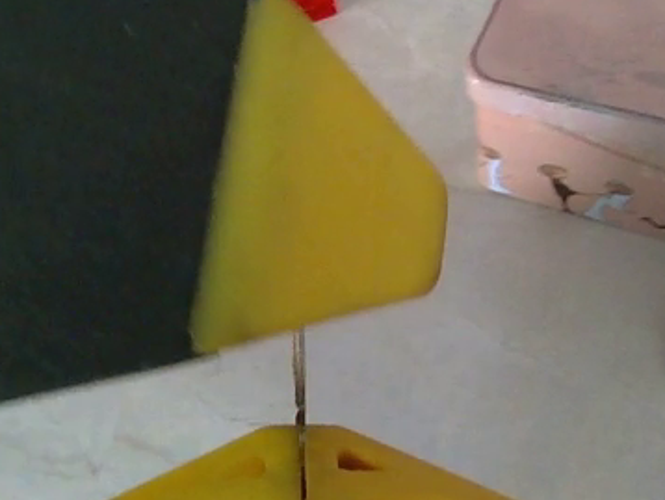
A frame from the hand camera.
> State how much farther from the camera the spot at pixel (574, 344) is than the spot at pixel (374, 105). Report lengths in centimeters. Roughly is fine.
25 centimeters
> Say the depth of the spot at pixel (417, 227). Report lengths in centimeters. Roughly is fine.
9 centimeters
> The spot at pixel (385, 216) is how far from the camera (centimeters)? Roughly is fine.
8 centimeters
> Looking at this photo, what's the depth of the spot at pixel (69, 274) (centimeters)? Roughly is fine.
6 centimeters
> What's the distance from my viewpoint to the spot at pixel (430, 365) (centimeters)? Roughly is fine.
34 centimeters
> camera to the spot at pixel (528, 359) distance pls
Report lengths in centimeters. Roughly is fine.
33 centimeters
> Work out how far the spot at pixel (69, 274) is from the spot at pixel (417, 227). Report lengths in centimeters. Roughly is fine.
4 centimeters
